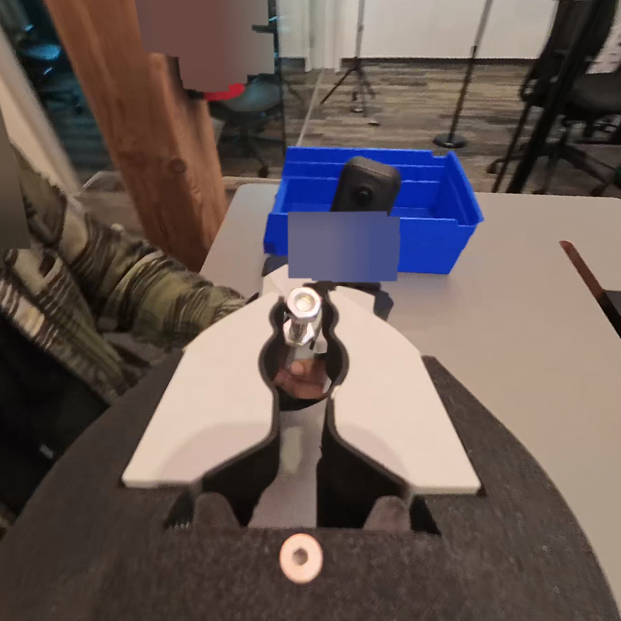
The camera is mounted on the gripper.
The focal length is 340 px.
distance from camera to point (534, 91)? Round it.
Around 184 centimeters.
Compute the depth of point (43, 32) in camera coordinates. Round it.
The camera is 312 centimeters from point (43, 32).
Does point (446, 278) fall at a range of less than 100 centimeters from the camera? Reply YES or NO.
YES.
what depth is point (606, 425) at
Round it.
It's about 37 centimeters away.
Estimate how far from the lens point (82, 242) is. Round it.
It's about 37 centimeters away.
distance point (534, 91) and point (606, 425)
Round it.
~210 centimeters
